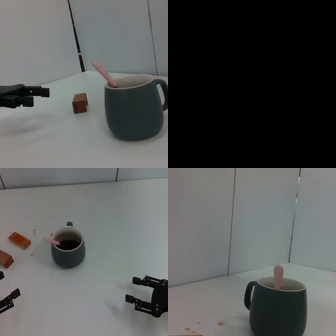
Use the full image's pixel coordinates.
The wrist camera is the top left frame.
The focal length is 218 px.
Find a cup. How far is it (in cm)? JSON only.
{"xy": [135, 107], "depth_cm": 32.2}
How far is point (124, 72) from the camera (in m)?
0.83
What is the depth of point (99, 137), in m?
0.38
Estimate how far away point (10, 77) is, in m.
0.86
